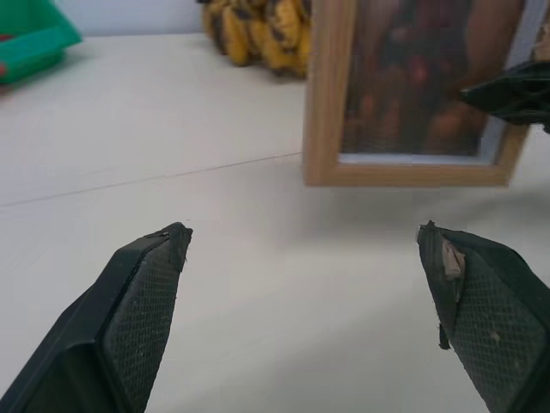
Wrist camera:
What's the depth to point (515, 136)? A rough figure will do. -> About 195 mm.
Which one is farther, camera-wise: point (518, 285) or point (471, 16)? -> Point (471, 16).
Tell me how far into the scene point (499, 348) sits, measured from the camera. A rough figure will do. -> About 66 mm.
